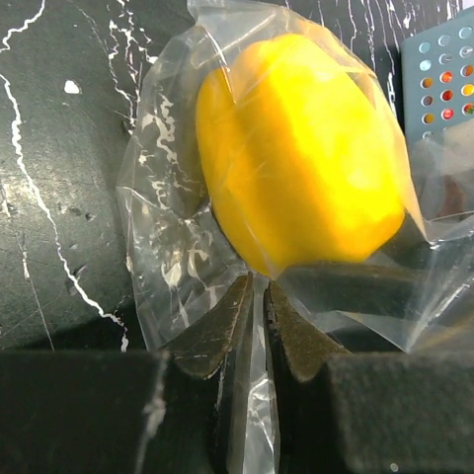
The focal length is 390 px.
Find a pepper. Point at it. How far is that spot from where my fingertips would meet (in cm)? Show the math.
Where the fingertips would meet: at (256, 289), depth ≈ 14.9 cm
Pepper: at (298, 150), depth ≈ 13.0 cm
Forward = object depth − fingertip depth = 13.0 − 14.9 = -1.9 cm
Right of the fingertips ≈ 1.4 cm
Down from the fingertips ≈ -4.9 cm
Distance = √(forward² + right² + down²) = √((-1.9)² + 1.4² + (-4.9)²) = 5.4 cm
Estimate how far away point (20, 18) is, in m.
0.11
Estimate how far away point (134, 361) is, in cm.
3.3
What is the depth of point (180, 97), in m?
0.16
